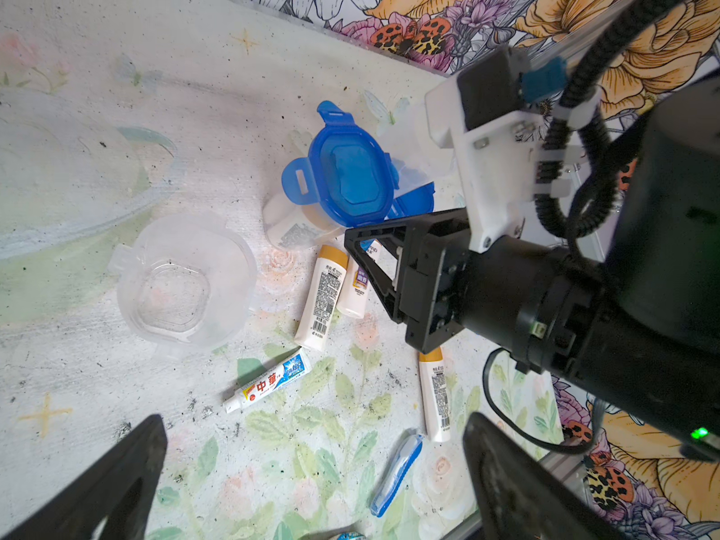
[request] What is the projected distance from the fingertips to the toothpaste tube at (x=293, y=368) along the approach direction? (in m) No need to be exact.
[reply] Approximately 0.19 m.
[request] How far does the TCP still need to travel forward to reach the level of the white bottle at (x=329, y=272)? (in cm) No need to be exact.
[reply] Approx. 26 cm.
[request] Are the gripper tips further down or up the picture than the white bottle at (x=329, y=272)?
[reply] The gripper tips are further down in the picture.
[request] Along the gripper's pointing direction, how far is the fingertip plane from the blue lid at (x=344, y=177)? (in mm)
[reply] Still 190 mm.
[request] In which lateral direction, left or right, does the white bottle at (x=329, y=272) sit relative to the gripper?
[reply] Right for the white bottle at (x=329, y=272).
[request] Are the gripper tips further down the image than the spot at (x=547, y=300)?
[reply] Yep.
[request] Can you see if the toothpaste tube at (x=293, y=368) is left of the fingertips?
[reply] Yep.
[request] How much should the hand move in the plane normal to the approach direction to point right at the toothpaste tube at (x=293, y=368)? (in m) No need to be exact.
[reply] Shift 0.03 m to the left and 0.17 m down.
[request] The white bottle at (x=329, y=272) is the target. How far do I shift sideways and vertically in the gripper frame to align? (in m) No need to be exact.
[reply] The sideways and vertical offset from the gripper's axis to the white bottle at (x=329, y=272) is 0.01 m to the right and 0.09 m down.
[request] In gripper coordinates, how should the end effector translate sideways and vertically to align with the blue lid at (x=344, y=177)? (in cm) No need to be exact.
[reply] The sideways and vertical offset from the gripper's axis to the blue lid at (x=344, y=177) is 2 cm to the right and 3 cm up.
